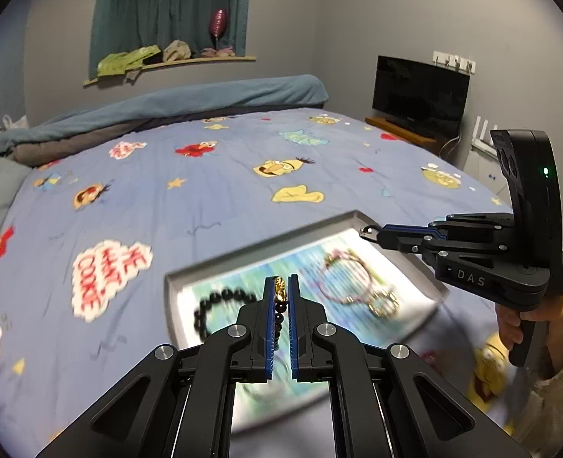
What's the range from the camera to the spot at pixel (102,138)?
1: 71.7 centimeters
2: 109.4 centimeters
1
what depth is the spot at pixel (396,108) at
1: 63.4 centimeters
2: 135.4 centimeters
2
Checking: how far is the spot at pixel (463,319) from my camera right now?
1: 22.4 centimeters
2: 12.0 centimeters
1
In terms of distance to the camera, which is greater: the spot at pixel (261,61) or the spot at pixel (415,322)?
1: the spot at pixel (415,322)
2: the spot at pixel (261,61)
2
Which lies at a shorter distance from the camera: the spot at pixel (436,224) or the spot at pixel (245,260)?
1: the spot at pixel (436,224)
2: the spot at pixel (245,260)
1
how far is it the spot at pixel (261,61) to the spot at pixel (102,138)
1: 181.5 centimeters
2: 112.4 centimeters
1
